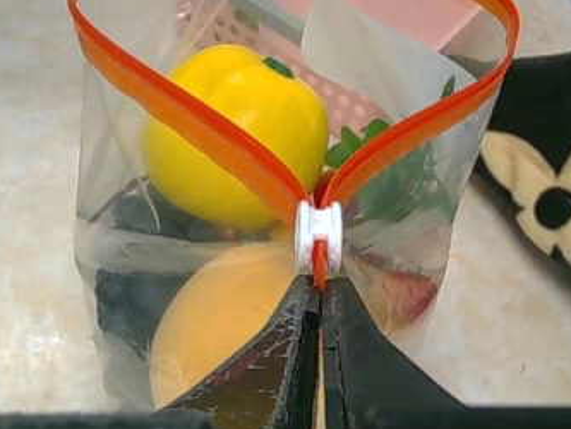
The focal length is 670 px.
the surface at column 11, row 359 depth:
368 mm.
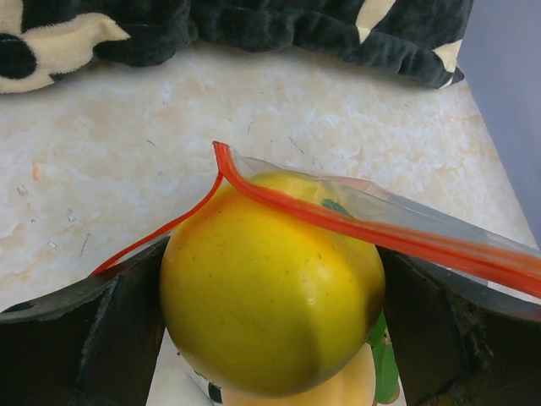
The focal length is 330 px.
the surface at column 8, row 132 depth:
255 mm.
